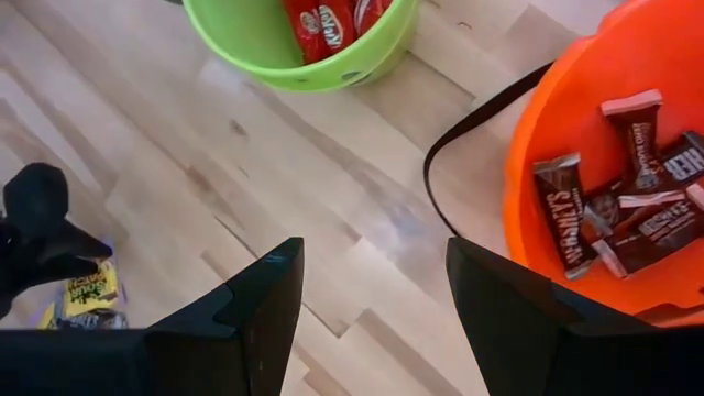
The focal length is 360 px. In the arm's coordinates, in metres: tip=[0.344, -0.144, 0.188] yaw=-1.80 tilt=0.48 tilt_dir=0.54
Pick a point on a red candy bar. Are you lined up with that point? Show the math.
Red candy bar: pixel (311, 34)
Where the gripper would land: (444, 214)
Error right in the image ≈ -0.099 m
Error up in the image ≈ 0.143 m
Image right, in the arm's axes = (cos(yaw), sin(yaw)) = (cos(-1.80), sin(-1.80)) = (-0.227, -0.974)
Image up, in the arm's axes = (-sin(yaw), cos(yaw)) = (0.974, -0.227)
Move = error right × image right + error up × image up = -0.099 × (-0.227, -0.974) + 0.143 × (0.974, -0.227) = (0.162, 0.064) m
Target = tip + move = (0.344, -0.144) + (0.162, 0.064) = (0.506, -0.080) m
Distance to move = √(0.162² + 0.064²) = 0.174 m
Lined up (within 0.02 m)? 0.174 ≥ 0.02, so no
